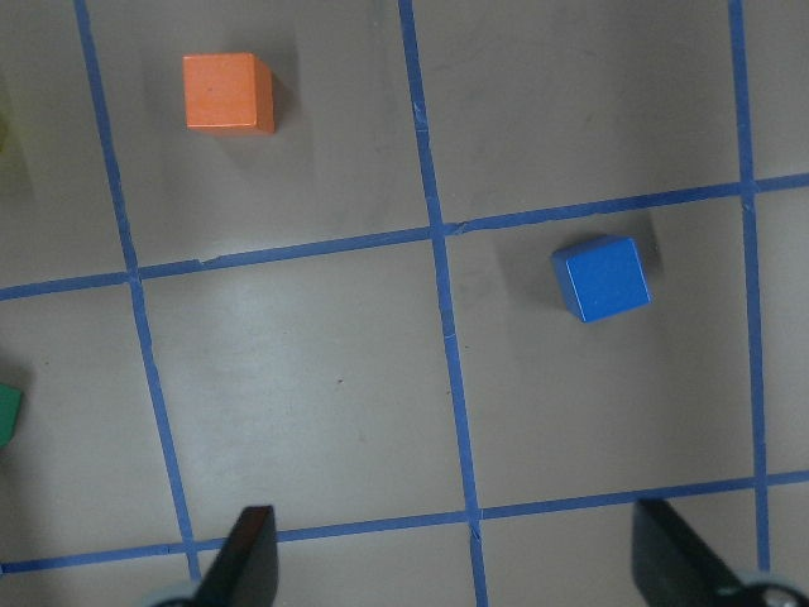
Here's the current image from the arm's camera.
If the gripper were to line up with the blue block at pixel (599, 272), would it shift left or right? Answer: right
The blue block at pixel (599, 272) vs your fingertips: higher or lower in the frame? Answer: higher
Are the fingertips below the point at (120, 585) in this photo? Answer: no
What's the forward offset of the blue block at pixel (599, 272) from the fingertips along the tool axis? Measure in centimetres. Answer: 25 centimetres
